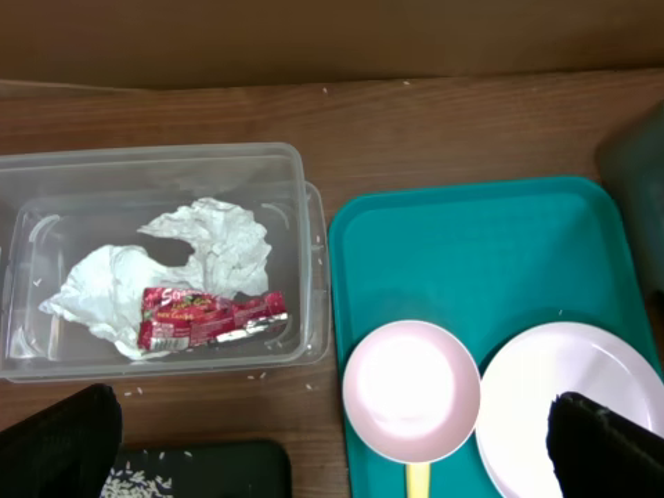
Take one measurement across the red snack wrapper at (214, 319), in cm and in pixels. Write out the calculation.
Actual size ≈ 13.3 cm
Opposite edges: (143, 319), (287, 319)
Size in the image = 287 - 143 = 144 px
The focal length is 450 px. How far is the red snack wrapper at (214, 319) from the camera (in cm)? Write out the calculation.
Distance from the camera = focal length · actual size / size in the image = 450 · 13.3 / 144 = 41.6 cm
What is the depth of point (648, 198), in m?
0.433
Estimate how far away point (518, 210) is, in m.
0.479
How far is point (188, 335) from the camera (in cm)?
41.2
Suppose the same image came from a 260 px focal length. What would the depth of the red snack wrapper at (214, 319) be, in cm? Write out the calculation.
Distance from the camera = focal length · actual size / size in the image = 260 · 13.3 / 144 = 24.0 cm
